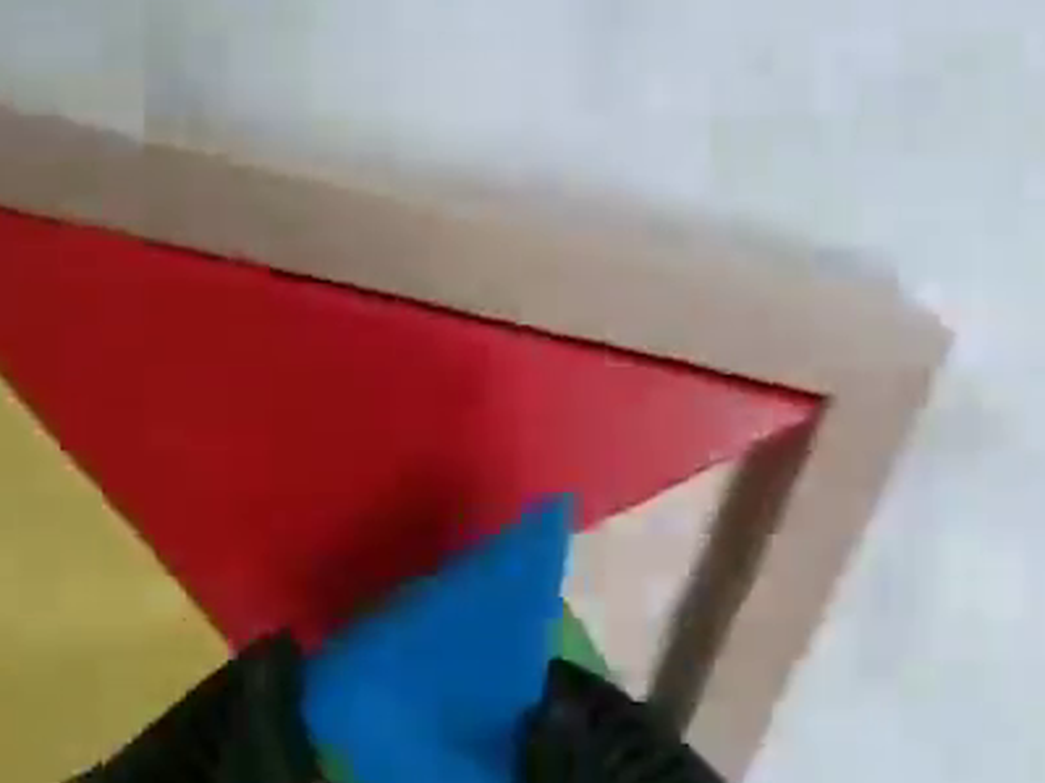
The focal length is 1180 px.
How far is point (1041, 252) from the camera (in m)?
0.118
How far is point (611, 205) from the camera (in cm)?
11.5
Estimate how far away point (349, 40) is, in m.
0.107
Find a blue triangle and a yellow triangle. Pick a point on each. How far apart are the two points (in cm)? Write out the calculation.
Blue triangle: at (422, 692), depth ≈ 11.6 cm
Yellow triangle: at (9, 632), depth ≈ 12.9 cm
Gap across the image ≈ 4.6 cm
Depth gap = 12.9 − 11.6 = 1.3 cm
Straight-line distance = √(gap across the image² + depth gap²) = √(4.6² + 1.3²) = 4.8 cm
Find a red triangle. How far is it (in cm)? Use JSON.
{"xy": [307, 441], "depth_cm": 11.8}
